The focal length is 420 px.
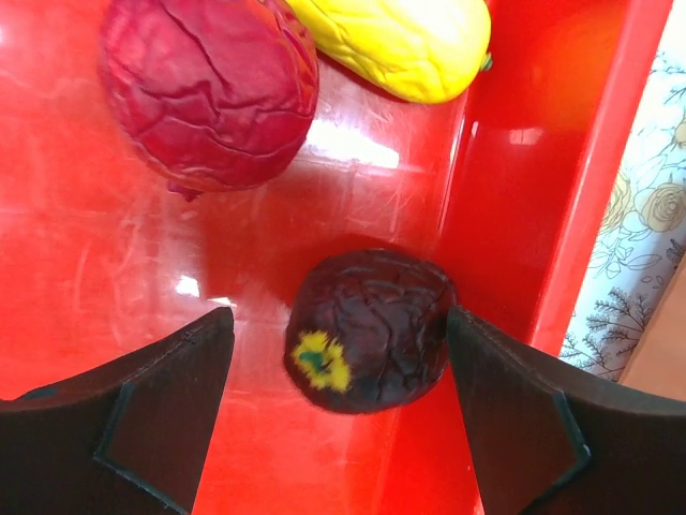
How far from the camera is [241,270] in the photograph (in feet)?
0.62

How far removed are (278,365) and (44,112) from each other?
0.14 meters

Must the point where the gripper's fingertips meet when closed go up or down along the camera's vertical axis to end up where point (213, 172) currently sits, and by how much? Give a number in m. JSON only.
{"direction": "up", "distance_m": 0.045}

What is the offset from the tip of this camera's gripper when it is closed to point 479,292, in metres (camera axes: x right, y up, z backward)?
(0.055, 0.007, -0.017)

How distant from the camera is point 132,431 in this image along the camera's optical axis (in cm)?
7.9

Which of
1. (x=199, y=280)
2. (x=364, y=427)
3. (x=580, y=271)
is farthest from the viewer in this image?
(x=364, y=427)

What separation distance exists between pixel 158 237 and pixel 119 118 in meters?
0.07

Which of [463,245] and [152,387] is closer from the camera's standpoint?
[152,387]

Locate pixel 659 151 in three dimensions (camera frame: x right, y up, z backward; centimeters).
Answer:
(16.0, 5.6, -21.0)

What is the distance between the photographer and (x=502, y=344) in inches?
4.13

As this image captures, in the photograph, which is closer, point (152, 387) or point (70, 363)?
point (152, 387)

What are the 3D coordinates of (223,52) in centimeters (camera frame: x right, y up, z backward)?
(-3.0, 5.2, -10.4)

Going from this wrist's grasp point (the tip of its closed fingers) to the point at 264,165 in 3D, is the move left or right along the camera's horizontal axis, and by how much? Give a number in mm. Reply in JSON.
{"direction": "left", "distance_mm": 22}

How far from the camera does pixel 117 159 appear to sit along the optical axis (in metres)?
0.17

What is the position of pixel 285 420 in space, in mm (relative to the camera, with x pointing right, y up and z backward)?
(-29, -80, -213)

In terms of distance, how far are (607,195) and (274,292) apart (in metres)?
0.13

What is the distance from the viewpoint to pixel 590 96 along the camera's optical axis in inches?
4.79

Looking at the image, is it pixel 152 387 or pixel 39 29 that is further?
pixel 39 29

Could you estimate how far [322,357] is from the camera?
0.14 m

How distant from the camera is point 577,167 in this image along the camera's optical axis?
4.91 inches

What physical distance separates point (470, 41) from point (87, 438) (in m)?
0.15

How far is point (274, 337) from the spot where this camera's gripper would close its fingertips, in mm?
61

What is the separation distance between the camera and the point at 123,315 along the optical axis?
18.5cm

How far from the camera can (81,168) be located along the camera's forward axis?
16.6 centimetres

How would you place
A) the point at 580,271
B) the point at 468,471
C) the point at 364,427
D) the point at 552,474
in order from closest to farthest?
the point at 552,474
the point at 580,271
the point at 468,471
the point at 364,427

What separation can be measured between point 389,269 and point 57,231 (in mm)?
136

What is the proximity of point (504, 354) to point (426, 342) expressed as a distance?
4.6 cm
